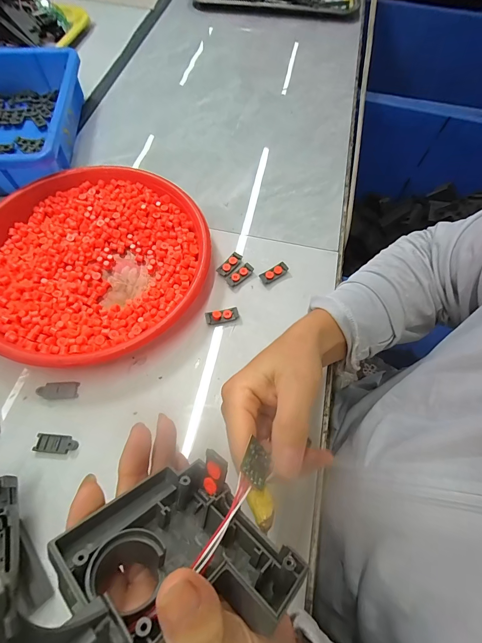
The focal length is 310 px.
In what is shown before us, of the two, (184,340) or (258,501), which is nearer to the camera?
(258,501)

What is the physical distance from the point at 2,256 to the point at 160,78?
1.358 ft

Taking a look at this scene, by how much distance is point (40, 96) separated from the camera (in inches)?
19.20

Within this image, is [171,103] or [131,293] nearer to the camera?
[131,293]

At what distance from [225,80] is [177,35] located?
0.169 metres

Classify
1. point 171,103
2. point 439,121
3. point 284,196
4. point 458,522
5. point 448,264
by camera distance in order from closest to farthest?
point 458,522 → point 448,264 → point 284,196 → point 171,103 → point 439,121

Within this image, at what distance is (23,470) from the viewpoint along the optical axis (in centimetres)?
26.8

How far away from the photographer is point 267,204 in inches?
16.30

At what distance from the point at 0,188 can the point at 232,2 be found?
61.1 centimetres

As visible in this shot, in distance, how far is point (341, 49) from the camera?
57.3cm

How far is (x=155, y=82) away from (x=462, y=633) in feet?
2.363

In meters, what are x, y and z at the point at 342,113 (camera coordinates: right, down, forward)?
(0.167, -0.343, 0.513)

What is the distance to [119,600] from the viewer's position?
134 millimetres

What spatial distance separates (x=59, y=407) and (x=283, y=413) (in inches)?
8.91

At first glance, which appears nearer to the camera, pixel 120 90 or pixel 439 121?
pixel 120 90

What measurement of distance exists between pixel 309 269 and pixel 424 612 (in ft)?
0.979

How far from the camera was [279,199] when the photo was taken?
0.420m

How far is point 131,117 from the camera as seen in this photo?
486mm

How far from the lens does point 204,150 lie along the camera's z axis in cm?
46.0

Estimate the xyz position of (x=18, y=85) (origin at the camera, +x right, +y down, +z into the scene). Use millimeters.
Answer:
(-343, -363, 480)

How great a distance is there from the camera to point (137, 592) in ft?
0.455

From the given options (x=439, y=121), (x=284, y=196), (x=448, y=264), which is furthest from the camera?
(x=439, y=121)

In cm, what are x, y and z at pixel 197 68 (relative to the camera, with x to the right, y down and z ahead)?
(-7.8, -44.9, 55.3)
